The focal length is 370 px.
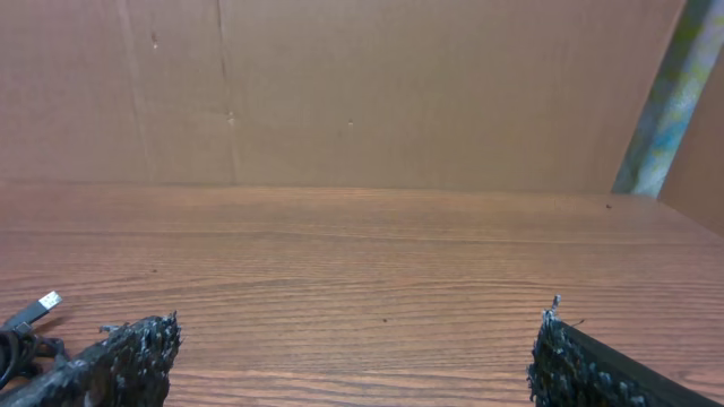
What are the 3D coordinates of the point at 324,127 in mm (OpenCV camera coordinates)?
(-56, -120, 591)

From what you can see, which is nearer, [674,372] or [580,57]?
[674,372]

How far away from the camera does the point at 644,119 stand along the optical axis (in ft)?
1.94

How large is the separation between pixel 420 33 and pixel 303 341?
0.45 metres

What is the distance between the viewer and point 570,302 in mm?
380

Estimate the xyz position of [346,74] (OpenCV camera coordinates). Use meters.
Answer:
(-0.018, -0.194, 0.556)

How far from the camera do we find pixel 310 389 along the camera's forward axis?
0.28 meters

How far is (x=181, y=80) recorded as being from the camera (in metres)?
0.56

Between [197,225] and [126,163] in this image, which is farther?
[126,163]

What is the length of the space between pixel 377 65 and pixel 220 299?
392mm

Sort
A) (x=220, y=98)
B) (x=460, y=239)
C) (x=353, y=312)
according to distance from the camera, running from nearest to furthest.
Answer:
(x=353, y=312) → (x=460, y=239) → (x=220, y=98)

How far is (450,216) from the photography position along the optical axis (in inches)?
21.55

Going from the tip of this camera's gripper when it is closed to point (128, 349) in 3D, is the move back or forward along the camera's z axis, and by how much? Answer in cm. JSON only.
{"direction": "back", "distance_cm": 2.0}

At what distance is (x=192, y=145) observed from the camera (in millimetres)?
600

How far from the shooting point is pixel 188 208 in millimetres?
544

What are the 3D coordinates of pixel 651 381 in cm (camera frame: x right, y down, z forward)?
(5.0, 3.1, 6.3)

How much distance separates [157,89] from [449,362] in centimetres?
55.7

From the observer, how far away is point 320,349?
1.033 feet

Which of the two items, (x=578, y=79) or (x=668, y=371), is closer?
(x=668, y=371)

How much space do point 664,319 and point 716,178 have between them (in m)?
0.33

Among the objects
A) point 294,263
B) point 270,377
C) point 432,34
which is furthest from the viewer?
point 432,34

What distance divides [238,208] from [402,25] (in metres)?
0.36

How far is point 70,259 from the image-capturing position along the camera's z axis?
0.42m

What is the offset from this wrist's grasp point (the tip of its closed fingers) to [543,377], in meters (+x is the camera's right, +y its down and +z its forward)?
(0.047, 0.009, -0.003)

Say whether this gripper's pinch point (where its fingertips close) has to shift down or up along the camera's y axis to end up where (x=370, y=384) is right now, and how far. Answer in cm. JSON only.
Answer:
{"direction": "down", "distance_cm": 10.8}

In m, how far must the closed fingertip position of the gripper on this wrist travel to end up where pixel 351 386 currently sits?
0.22

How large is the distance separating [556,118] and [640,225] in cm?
20.4
